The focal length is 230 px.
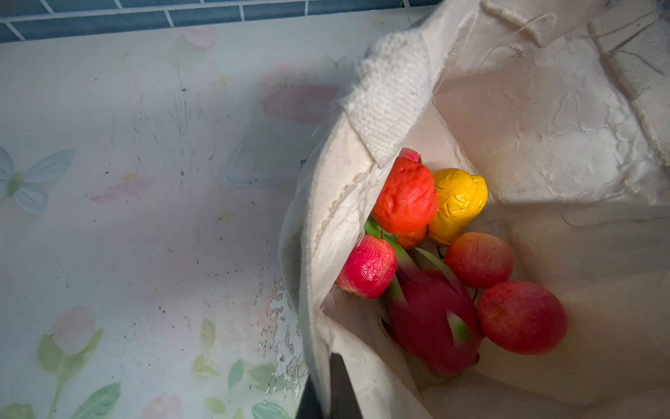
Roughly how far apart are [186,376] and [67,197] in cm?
26.3

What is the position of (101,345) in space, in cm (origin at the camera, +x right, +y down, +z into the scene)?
(-25.0, 12.0, 26.0)

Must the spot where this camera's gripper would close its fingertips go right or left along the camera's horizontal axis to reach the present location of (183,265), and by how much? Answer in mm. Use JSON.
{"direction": "left", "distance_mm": 177}

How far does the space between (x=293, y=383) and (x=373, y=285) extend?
0.17 m

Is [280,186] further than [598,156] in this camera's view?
Yes

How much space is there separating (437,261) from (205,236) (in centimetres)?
27.8

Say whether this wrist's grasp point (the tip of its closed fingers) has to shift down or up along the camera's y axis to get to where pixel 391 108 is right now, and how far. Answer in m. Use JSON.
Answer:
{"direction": "up", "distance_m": 0.091}

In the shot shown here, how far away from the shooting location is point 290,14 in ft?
1.52

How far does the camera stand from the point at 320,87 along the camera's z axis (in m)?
0.41

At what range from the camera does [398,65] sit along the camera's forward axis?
0.08 meters

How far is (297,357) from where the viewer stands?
11.14 inches

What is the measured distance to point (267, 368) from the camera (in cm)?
27.4

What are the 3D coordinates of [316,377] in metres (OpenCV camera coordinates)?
(-0.003, 0.044, 0.075)

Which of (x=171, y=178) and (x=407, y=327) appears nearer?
(x=407, y=327)

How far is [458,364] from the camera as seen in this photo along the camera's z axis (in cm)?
19.0

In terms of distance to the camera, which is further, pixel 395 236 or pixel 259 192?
pixel 259 192

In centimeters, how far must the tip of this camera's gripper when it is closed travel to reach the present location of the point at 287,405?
22.4

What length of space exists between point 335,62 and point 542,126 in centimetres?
35.1

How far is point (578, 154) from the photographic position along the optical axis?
0.636 ft

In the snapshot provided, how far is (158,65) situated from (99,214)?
23.9 cm

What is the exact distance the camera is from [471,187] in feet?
0.74

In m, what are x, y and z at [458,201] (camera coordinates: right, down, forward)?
(0.129, -0.025, 0.228)

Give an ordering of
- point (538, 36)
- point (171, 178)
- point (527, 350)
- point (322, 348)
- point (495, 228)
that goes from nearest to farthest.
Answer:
point (322, 348)
point (538, 36)
point (527, 350)
point (495, 228)
point (171, 178)

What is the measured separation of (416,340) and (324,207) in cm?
16.8

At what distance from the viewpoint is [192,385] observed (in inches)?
10.26

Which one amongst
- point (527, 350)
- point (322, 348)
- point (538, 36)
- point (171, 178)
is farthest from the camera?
point (171, 178)

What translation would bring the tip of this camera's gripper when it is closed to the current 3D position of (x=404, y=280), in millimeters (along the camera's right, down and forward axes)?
(72, -8, 117)
